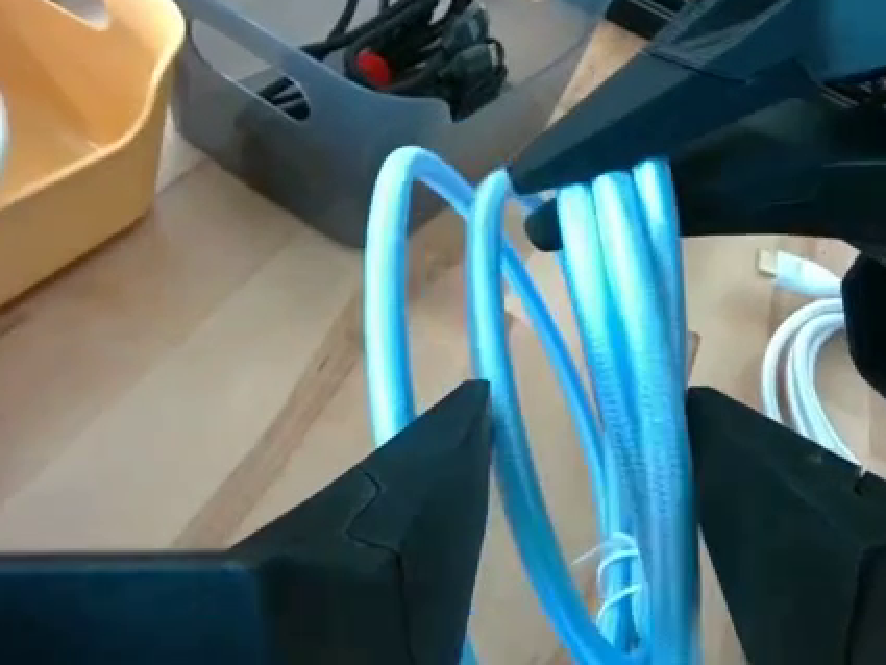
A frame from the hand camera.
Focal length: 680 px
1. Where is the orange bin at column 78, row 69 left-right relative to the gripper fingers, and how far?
Left by 18.6 cm.
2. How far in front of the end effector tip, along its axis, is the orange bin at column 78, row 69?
17.7 cm.
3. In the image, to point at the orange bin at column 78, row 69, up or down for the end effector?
Up.
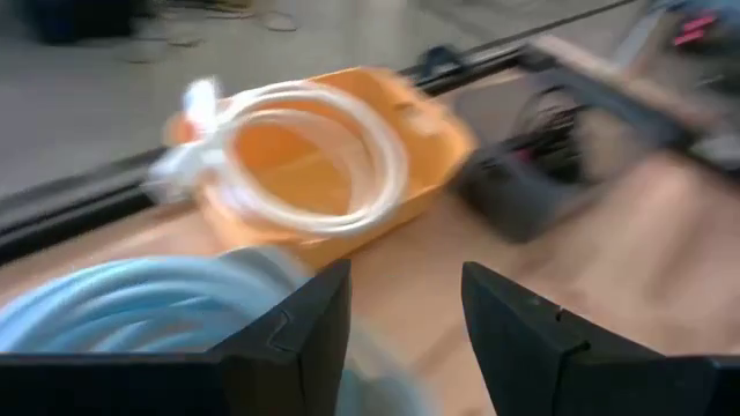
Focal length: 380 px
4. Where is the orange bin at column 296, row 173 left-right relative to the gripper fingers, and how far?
Left by 8.5 cm.
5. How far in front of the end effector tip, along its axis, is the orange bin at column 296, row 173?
25.4 cm.
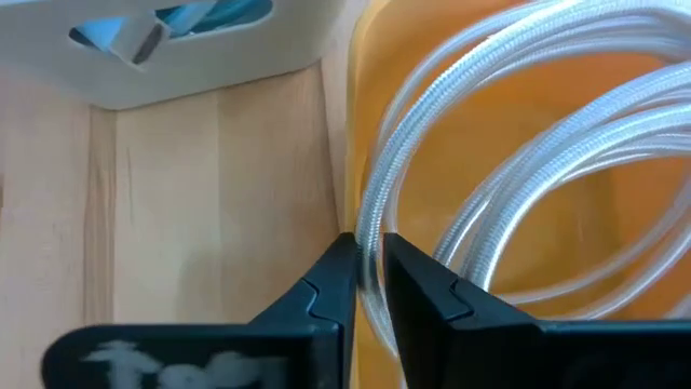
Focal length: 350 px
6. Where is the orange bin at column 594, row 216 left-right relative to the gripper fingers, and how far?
Right by 11.2 cm.
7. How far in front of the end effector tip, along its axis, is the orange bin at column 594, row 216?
6.0 cm.
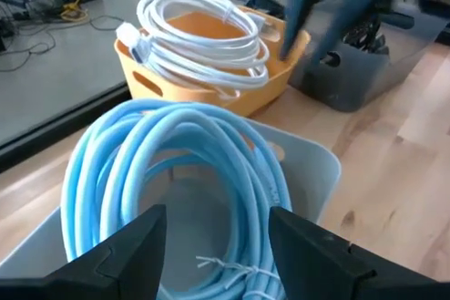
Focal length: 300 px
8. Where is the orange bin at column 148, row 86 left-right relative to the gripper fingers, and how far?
Left by 5.2 cm.
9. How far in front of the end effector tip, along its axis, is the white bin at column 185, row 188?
16.1 cm.
